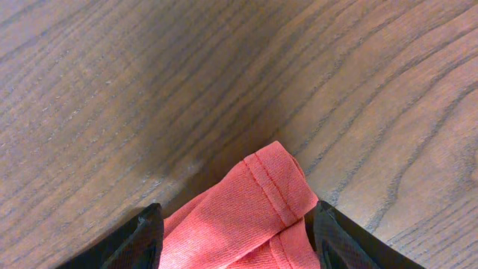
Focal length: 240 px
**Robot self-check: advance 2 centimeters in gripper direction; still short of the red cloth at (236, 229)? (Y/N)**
N

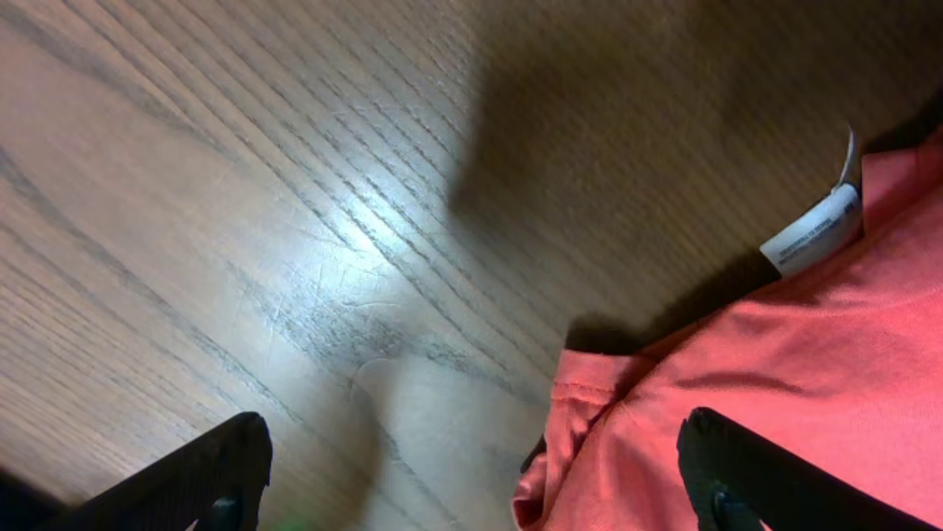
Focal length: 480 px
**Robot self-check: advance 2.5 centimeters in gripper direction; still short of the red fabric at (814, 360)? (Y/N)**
Y

